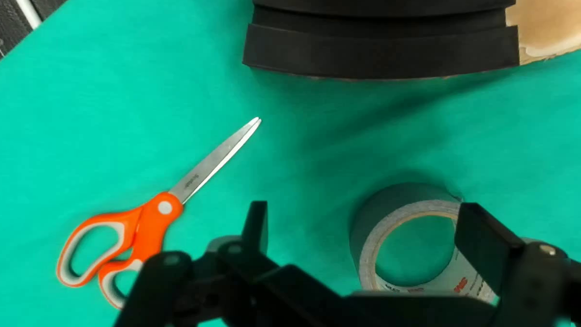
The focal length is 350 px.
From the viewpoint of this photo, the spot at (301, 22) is 9 in away.
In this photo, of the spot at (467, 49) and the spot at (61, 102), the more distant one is the spot at (61, 102).
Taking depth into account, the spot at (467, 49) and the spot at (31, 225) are 14 in apart.
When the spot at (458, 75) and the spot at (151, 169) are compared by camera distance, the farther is the spot at (151, 169).
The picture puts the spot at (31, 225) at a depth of 11 in.
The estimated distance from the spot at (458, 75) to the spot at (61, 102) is 11 in.
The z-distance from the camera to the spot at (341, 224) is 11 in.
